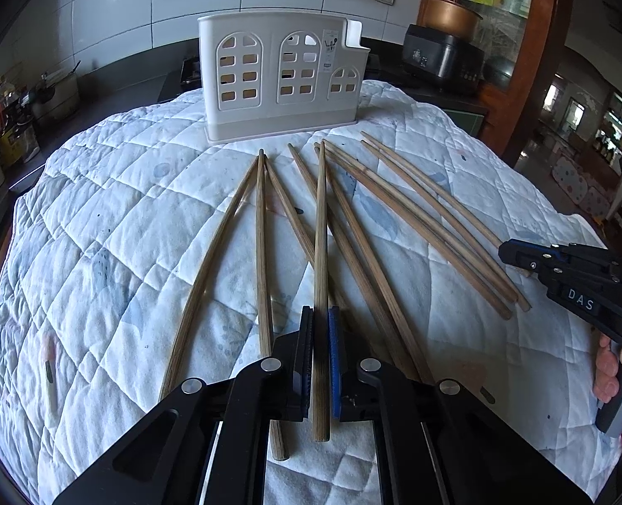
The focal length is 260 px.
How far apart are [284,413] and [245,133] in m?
0.27

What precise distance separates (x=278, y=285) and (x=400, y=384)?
3.78 inches

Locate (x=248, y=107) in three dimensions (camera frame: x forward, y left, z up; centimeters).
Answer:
(23.1, 6.7, 15.0)

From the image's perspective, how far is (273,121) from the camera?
254mm

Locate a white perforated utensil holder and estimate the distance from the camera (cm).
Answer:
(277, 75), 21.4 cm

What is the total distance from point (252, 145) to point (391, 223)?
16.3cm

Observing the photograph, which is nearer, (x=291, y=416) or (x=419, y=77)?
(x=291, y=416)

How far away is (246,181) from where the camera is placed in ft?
0.65

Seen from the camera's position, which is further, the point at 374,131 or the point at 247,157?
the point at 374,131

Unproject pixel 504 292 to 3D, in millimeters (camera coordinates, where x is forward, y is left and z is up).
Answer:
(151, -144, -30)

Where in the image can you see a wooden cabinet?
[511,63]

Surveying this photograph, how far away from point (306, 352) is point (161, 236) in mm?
138

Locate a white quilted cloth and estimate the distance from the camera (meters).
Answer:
(111, 238), 0.157 meters

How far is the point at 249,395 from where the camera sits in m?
0.06

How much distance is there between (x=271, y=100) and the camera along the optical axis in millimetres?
234

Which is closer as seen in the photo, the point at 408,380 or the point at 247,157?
the point at 408,380

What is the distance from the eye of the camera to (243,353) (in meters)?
0.12

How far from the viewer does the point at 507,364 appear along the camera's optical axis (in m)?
0.12

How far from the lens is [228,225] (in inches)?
6.77

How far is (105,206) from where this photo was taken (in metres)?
0.18
